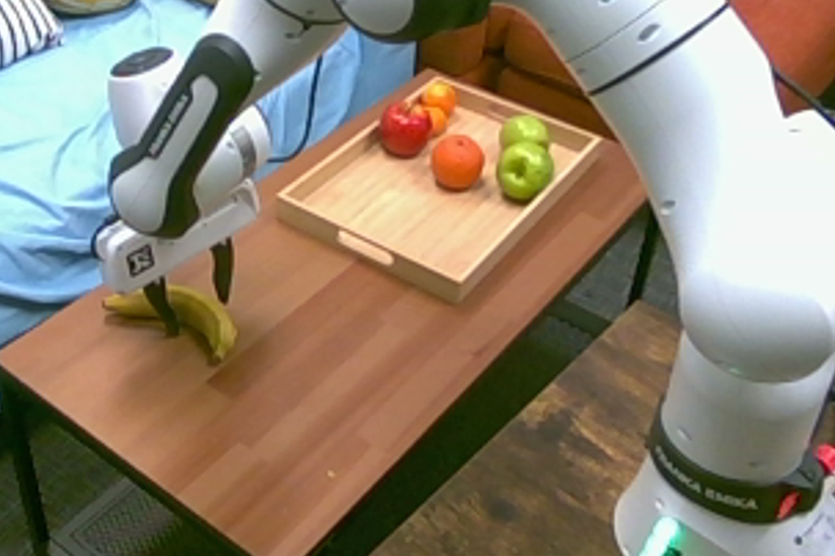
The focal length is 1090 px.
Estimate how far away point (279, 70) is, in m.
0.92
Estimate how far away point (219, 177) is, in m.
1.04
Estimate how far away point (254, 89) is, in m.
0.92
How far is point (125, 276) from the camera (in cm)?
118.2
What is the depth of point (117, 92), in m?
1.10
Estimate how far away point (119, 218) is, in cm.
116.6
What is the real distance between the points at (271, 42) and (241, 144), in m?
0.19
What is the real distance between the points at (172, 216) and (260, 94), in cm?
16.0
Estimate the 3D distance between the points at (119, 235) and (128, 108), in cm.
15.0
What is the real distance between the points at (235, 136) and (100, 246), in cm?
21.6
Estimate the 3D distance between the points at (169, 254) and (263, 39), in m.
0.39
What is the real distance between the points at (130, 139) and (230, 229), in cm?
19.5
